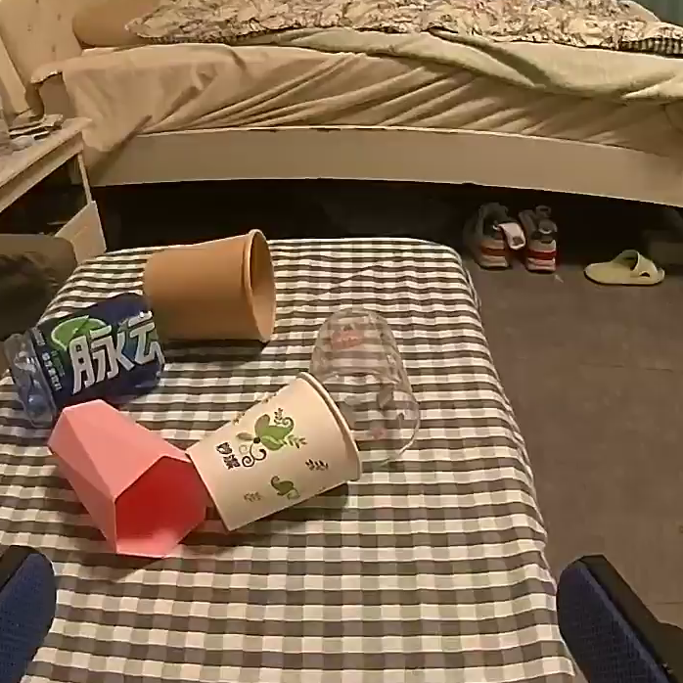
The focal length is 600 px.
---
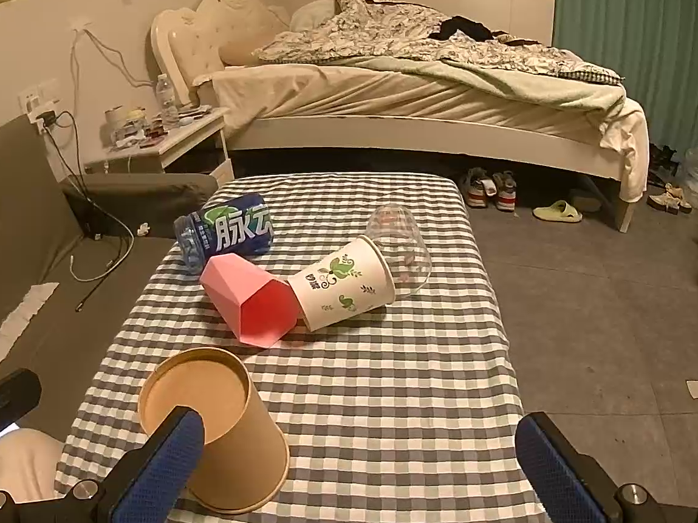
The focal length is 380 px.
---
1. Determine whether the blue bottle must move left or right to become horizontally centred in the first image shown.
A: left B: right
B
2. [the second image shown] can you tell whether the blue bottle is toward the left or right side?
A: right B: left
B
